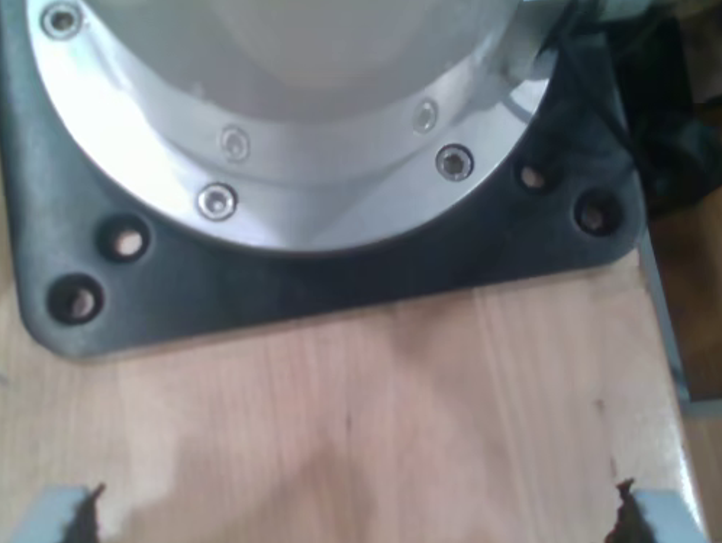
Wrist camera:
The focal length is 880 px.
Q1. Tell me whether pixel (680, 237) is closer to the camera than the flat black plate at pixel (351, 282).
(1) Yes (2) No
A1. (2) No

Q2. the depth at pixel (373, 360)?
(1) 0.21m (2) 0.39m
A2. (1) 0.21m

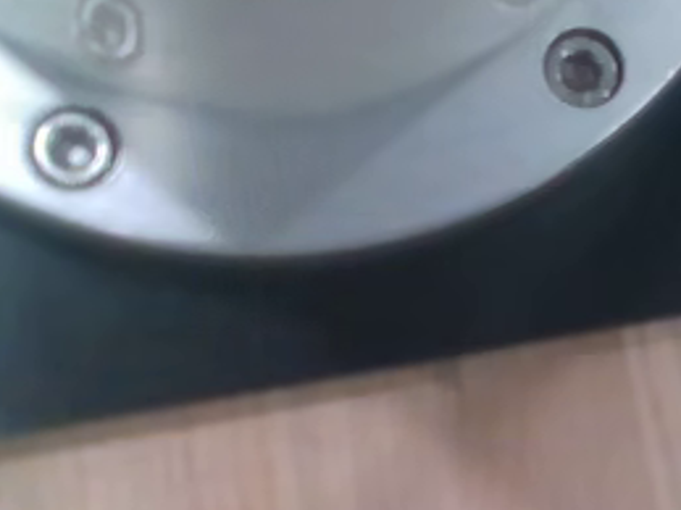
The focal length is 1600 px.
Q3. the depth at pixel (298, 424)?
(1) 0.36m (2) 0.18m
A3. (2) 0.18m

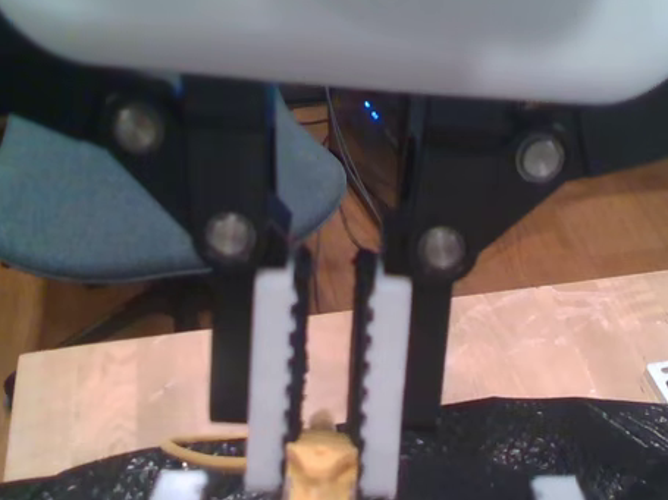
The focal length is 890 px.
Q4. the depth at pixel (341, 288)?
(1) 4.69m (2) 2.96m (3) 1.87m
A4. (3) 1.87m

